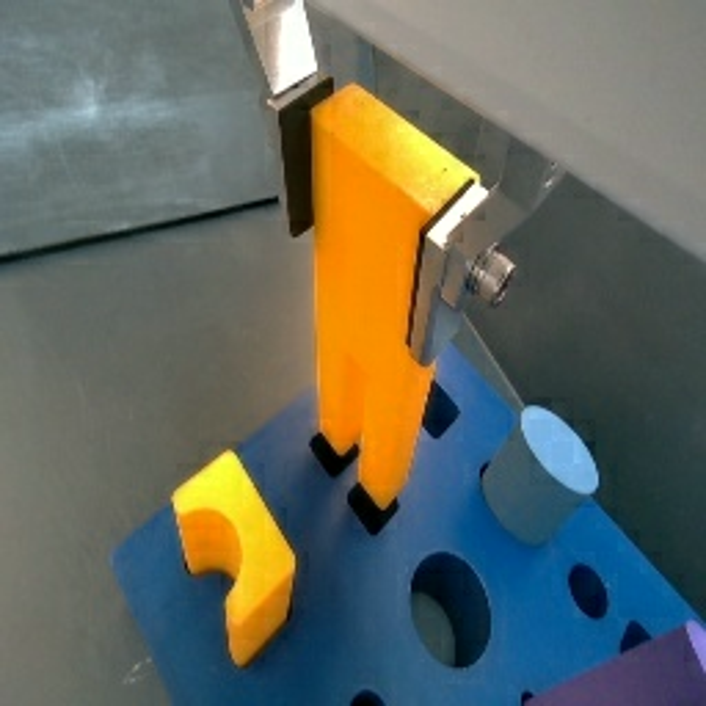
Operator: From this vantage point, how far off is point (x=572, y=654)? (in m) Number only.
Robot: 0.218
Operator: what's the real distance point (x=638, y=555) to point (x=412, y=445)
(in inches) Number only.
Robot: 6.5
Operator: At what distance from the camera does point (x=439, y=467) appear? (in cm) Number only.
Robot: 25.9
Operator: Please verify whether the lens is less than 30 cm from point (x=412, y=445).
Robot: Yes.
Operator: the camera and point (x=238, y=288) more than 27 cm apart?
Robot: Yes.
